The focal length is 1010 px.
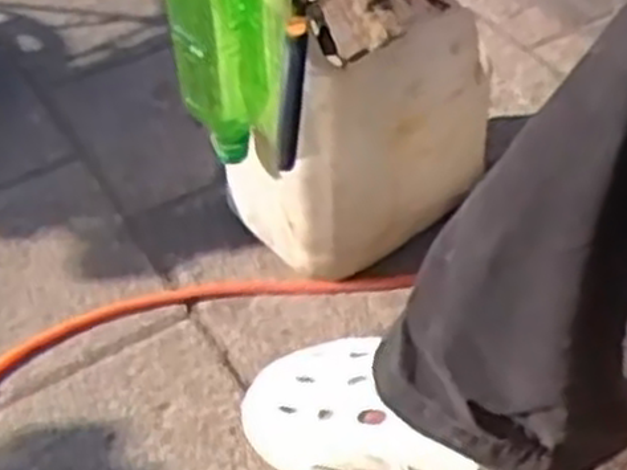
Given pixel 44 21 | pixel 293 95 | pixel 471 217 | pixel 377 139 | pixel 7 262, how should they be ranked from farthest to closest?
pixel 44 21, pixel 7 262, pixel 377 139, pixel 293 95, pixel 471 217

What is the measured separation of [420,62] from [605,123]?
315 mm

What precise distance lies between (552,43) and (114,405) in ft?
2.059

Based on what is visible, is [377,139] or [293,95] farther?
[377,139]

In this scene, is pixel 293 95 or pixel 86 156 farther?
pixel 86 156

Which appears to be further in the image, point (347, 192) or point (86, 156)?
point (86, 156)

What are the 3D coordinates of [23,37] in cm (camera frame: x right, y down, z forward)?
(-36.4, -24.7, 124.2)

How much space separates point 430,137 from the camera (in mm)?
782

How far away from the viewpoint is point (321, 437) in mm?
705

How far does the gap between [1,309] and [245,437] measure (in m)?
0.277

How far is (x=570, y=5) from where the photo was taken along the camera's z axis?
118.2cm

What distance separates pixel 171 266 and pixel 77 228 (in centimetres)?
11.4

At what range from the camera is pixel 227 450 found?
765 mm

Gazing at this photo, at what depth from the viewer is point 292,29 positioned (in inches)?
26.49

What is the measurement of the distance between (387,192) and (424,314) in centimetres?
26.5

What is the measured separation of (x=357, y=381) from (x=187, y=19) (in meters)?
0.280

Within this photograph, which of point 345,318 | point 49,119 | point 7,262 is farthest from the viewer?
point 49,119

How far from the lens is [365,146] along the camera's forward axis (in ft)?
2.534

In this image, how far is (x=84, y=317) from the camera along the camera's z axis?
0.867 metres

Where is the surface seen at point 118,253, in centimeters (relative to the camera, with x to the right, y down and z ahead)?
(-18.0, 1.7, 93.6)

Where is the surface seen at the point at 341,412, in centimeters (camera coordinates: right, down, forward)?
(1.9, 12.0, 70.0)

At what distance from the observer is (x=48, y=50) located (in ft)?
3.985

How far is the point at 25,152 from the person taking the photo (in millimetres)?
1055
